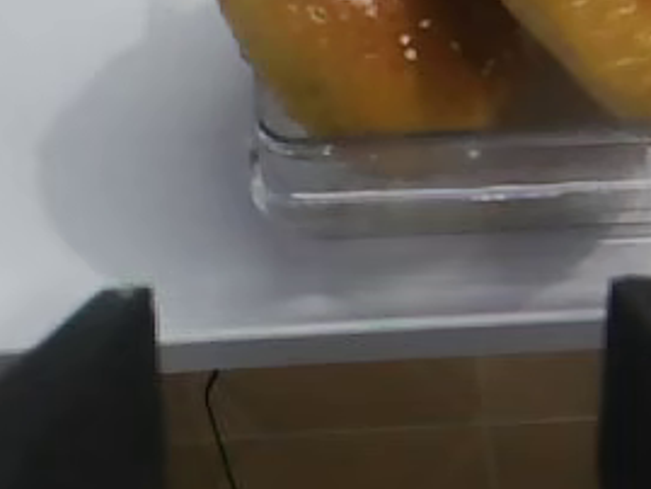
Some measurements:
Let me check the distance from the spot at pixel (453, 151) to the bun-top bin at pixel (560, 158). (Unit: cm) About 2.5 centimeters.
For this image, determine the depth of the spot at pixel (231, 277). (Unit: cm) About 29.7 centimeters.
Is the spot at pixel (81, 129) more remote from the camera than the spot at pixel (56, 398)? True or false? True.
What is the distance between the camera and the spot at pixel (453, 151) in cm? About 25.4 centimeters.
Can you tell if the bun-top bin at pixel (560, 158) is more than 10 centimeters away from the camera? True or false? True.
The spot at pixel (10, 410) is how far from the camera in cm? About 9.3 centimeters.
